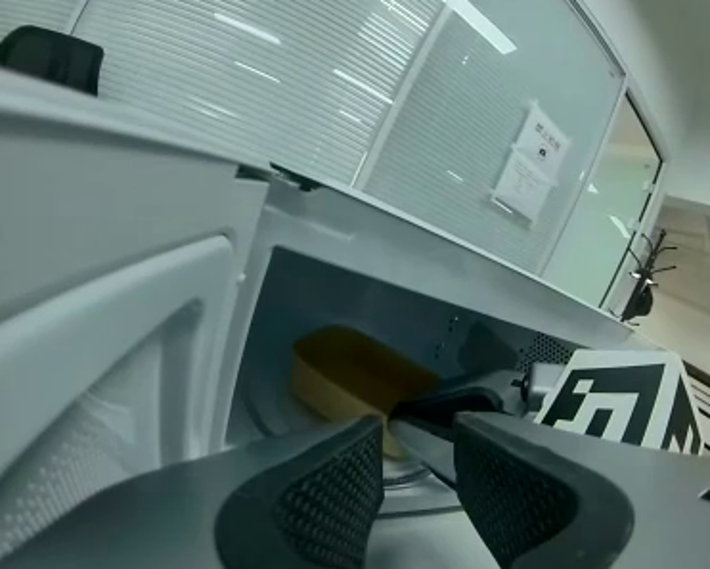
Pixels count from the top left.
the spot at 268,409 vs the spot at 496,119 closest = the spot at 268,409
the spot at 282,205 vs the spot at 399,140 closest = the spot at 282,205
the spot at 274,146 vs the spot at 242,202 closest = the spot at 242,202
